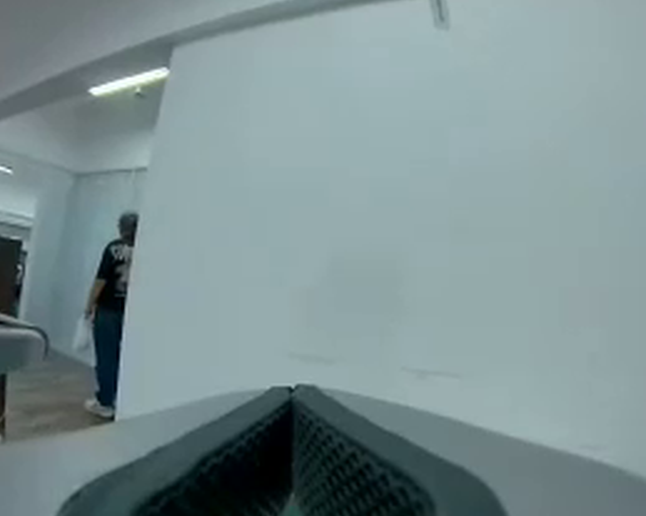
Operator: Are the camera and the point at (205, 233) separated by more than 190cm?
Robot: nope
Operator: Does this frame include the white wall?
Robot: yep
